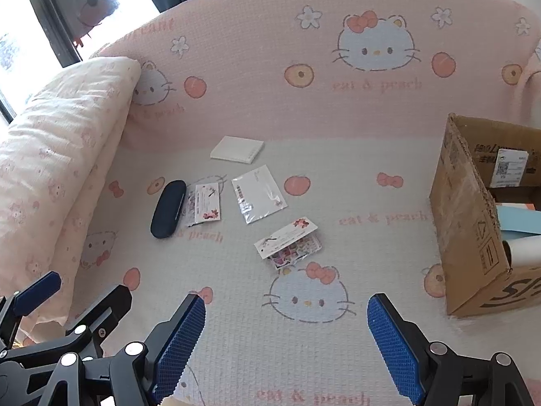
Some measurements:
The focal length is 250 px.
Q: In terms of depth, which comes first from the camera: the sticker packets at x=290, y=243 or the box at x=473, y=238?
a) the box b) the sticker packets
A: a
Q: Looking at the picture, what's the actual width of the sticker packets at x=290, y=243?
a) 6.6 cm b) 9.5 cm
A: a
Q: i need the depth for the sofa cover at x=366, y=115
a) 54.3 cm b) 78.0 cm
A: a
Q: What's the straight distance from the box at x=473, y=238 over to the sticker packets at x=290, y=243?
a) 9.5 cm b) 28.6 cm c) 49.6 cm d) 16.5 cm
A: b
